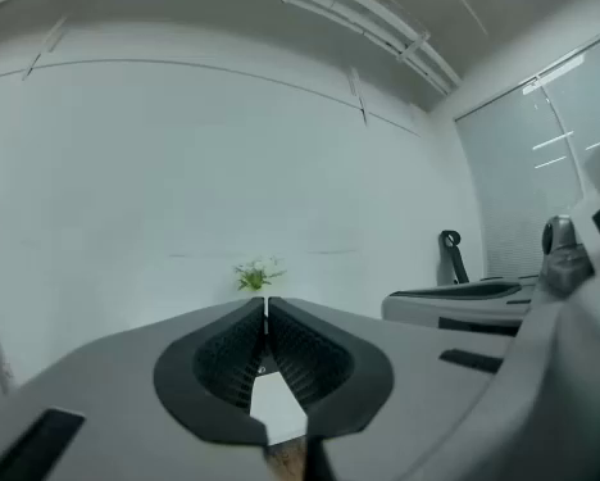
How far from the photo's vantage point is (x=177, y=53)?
0.628 metres

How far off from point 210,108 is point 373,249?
120.5 centimetres

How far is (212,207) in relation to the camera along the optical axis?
73.6 cm

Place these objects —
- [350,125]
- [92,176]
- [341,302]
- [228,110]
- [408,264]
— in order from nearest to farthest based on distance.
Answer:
1. [92,176]
2. [228,110]
3. [341,302]
4. [350,125]
5. [408,264]

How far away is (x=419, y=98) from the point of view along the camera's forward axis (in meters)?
2.020

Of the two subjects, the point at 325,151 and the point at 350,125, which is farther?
the point at 350,125

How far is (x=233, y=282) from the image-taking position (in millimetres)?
771

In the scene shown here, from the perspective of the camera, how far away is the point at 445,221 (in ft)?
5.887

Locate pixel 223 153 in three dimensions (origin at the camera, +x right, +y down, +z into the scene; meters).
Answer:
(-0.339, -0.390, 0.766)

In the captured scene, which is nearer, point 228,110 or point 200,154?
point 200,154

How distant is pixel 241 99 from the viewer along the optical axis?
81.4 cm

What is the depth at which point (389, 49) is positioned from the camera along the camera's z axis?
118.3 cm

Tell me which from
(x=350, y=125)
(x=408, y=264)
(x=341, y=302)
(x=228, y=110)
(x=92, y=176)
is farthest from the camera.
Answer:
(x=408, y=264)

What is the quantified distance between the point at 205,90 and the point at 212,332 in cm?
110.7

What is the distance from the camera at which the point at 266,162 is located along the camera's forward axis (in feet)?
2.845

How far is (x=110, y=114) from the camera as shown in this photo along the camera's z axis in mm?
493

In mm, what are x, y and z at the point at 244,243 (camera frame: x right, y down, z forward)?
(-234, 14, 799)

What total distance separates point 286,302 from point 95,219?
86.4cm

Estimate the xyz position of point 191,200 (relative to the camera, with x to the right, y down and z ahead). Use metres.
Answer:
(-0.437, -0.153, 0.694)

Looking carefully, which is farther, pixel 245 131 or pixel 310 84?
pixel 310 84

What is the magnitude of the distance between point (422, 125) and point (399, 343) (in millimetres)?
2633

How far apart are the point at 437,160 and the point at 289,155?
1.945 meters

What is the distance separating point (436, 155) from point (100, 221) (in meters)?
2.860
